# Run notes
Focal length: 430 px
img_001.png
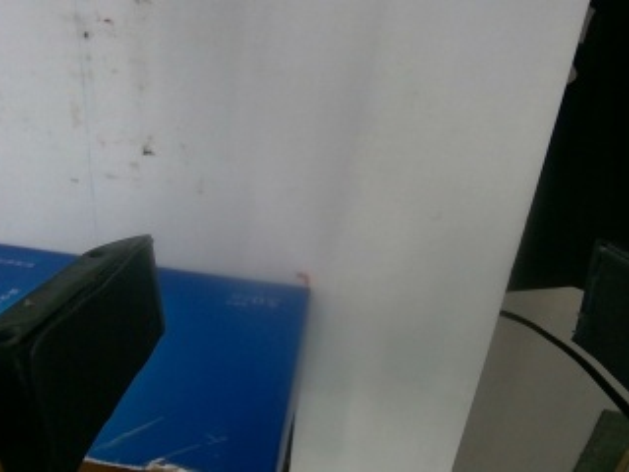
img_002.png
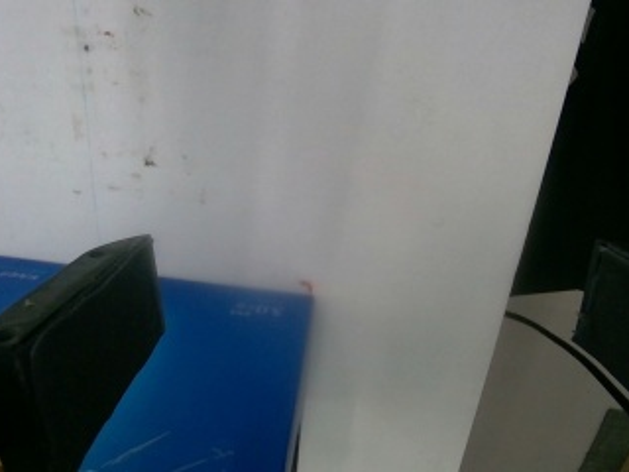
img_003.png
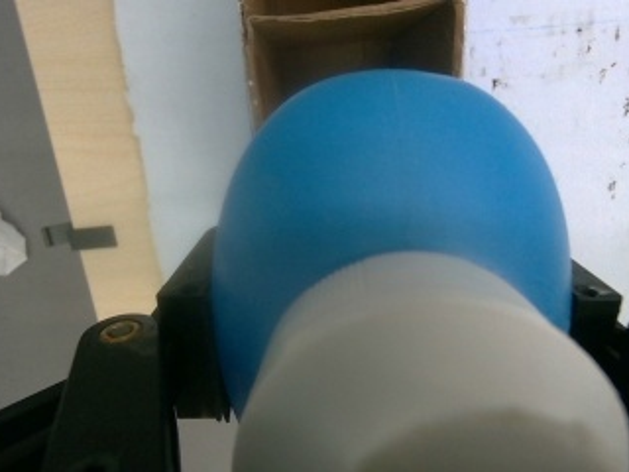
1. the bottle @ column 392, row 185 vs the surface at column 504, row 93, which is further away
surface at column 504, row 93
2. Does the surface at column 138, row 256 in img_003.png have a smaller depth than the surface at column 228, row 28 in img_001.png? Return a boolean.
false
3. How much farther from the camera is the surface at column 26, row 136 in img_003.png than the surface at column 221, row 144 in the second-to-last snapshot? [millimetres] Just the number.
778
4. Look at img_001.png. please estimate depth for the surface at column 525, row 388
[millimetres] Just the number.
1124
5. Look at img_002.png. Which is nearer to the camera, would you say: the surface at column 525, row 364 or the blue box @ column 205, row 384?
blue box @ column 205, row 384
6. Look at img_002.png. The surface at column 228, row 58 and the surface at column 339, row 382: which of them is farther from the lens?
surface at column 339, row 382
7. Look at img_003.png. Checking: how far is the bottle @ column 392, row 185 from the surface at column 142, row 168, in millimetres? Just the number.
360
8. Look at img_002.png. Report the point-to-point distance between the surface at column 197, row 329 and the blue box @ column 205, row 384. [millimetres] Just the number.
47
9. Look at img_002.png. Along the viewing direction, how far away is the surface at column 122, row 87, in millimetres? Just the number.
270
